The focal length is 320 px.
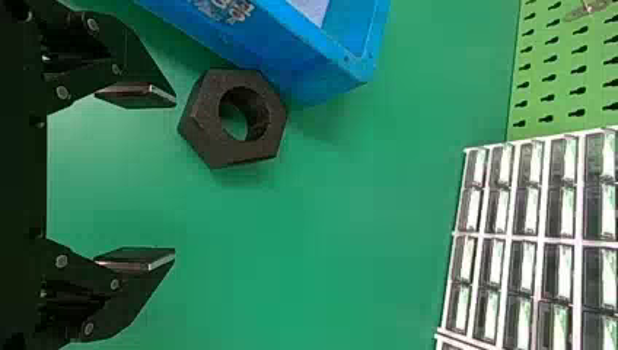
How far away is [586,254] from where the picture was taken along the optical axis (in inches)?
15.59

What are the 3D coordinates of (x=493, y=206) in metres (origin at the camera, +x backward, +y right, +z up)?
(-0.513, 0.300, -0.047)

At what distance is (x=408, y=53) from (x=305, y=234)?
0.351 m

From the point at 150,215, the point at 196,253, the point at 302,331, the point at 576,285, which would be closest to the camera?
the point at 150,215

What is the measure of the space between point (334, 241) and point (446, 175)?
27.7cm

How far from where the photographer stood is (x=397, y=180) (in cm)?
47.8

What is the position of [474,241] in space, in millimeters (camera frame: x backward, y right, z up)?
(-512, 268, -104)

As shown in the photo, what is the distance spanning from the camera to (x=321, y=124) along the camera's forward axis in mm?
400

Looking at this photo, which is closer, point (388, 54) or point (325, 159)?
point (325, 159)

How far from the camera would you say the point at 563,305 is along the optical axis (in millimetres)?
392

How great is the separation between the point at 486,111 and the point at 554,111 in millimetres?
132

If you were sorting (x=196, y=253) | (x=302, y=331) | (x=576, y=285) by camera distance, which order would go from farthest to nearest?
(x=576, y=285), (x=302, y=331), (x=196, y=253)

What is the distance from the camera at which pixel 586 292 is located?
383 millimetres

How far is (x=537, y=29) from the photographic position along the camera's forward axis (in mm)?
735

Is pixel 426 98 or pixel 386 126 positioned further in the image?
pixel 426 98

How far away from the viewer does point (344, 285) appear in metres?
0.404

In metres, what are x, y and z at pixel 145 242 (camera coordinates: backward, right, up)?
(-0.273, -0.145, -0.057)

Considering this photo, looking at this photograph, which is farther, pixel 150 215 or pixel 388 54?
pixel 388 54

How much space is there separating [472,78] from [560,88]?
0.189 meters

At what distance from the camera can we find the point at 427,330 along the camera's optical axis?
1.625ft

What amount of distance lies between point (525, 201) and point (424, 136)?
181mm

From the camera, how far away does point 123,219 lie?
26.5cm

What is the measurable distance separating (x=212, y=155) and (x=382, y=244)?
0.279 meters
